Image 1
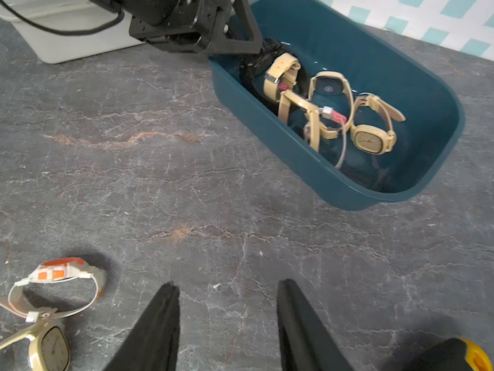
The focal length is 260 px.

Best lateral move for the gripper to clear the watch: right.
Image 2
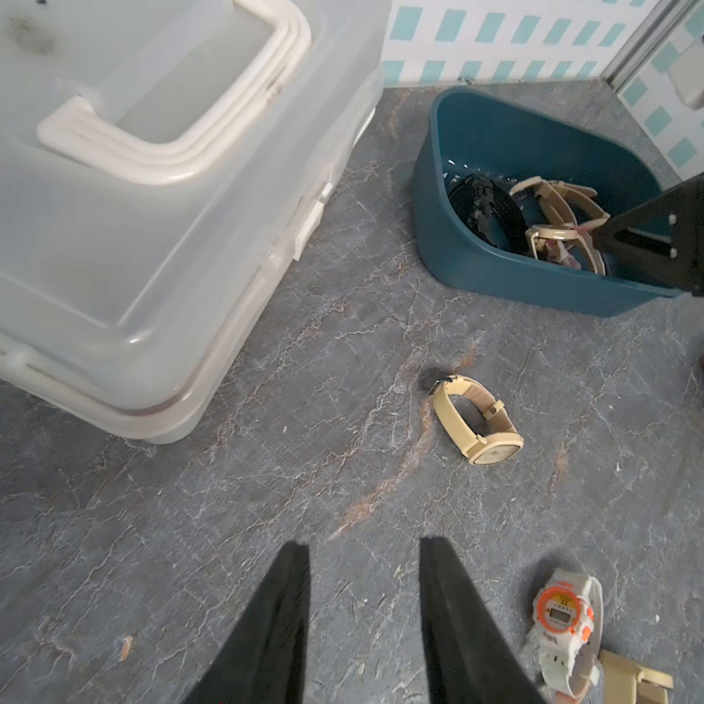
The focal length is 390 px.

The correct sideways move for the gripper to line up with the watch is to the right.
